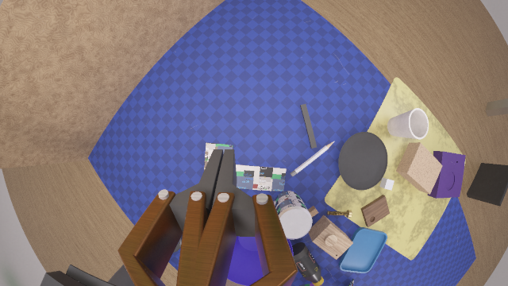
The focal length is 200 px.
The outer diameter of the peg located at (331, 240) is 0.03 meters.
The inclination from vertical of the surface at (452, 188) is 85°.
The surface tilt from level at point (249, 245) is 1°.
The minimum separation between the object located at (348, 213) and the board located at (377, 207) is 0.03 meters.
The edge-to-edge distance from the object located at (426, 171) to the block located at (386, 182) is 0.03 meters.
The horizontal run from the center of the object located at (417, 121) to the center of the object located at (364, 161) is 0.13 meters.
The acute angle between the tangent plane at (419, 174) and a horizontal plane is 0°.
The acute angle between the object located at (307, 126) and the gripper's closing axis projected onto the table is 76°.
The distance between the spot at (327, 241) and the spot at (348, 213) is 0.09 meters.
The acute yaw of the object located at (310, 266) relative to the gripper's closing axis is 58°.
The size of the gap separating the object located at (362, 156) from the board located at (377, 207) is 0.04 meters.
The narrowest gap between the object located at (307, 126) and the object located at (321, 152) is 0.01 meters.
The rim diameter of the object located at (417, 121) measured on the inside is 0.06 meters.
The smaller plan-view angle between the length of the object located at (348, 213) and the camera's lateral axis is 7°.
